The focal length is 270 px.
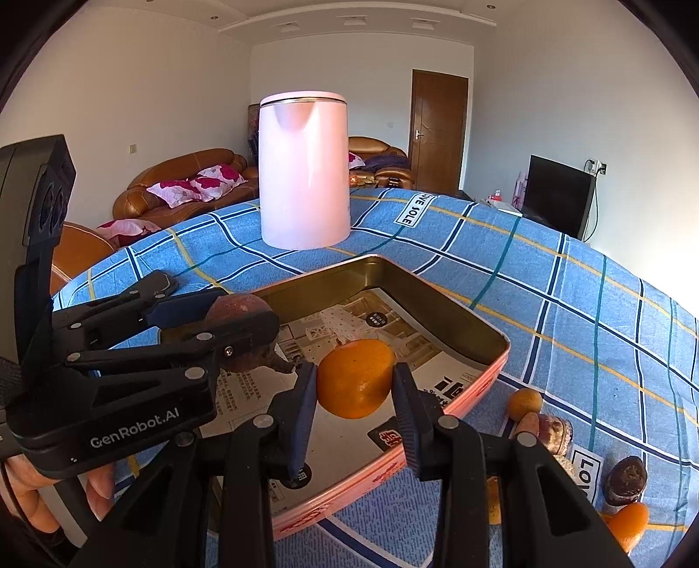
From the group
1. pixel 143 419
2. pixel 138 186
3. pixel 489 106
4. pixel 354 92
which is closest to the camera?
pixel 143 419

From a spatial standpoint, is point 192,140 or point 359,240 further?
point 192,140

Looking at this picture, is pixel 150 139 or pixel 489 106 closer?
pixel 150 139

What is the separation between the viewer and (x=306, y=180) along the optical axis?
311 millimetres

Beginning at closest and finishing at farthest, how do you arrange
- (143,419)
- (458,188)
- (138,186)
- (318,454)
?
(143,419)
(318,454)
(138,186)
(458,188)

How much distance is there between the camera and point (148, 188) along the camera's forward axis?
163.4cm

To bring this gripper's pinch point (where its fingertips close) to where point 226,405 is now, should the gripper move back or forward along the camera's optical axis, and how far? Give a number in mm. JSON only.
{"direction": "forward", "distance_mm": 29}

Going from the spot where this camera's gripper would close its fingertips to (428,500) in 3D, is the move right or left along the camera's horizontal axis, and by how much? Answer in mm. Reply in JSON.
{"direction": "right", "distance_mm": 40}

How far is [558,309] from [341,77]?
439.4 cm

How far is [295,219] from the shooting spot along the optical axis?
336 millimetres

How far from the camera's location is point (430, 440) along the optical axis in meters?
0.070

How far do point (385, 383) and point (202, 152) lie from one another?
3.375 m

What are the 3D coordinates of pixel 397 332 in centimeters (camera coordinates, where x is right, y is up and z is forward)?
(3.8, -2.6, 22.4)

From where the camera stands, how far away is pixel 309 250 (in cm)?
35.3

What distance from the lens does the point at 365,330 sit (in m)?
0.226

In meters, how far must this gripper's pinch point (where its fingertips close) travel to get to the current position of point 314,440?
0.054

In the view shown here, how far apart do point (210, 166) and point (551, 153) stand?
3.336 m

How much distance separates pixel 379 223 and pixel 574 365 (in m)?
0.335

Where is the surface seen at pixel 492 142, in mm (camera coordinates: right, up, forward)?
(1713, 1953, 2556)

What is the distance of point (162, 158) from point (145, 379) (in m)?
3.352

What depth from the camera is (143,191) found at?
5.212 feet

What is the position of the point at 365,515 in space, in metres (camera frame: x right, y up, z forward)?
(0.007, -0.113, 0.107)

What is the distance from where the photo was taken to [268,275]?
29.3cm

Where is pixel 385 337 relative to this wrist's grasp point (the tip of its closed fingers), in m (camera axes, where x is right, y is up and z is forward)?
(0.026, 0.006, 0.090)

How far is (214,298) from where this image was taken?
155 mm

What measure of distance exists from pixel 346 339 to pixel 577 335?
252mm

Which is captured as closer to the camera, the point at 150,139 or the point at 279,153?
the point at 279,153
